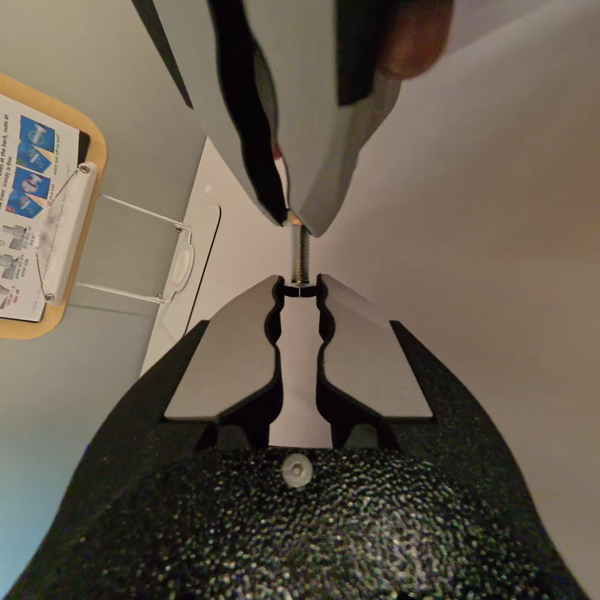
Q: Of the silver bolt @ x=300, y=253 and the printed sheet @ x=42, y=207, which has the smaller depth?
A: the silver bolt
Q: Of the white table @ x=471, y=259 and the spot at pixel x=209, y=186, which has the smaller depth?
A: the white table @ x=471, y=259
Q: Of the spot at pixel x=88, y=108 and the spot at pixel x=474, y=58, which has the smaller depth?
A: the spot at pixel x=474, y=58
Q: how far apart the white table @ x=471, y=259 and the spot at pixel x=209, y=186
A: 17.3in
